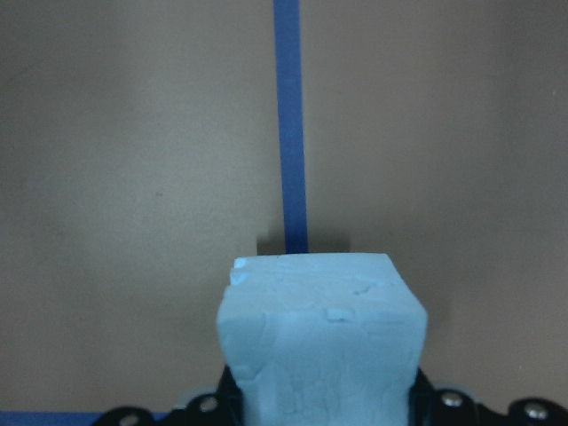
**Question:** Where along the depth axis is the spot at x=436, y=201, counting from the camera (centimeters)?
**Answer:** The depth is 17.5 cm.

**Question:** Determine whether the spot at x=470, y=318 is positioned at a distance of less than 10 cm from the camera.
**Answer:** No

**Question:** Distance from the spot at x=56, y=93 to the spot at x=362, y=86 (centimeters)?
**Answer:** 12.8 cm or so.

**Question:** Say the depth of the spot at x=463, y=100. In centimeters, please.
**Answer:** Somewhere near 16.4 cm.

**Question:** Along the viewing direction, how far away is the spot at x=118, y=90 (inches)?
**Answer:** I'd estimate 6.8 in.

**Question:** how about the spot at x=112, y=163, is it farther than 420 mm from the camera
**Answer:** No

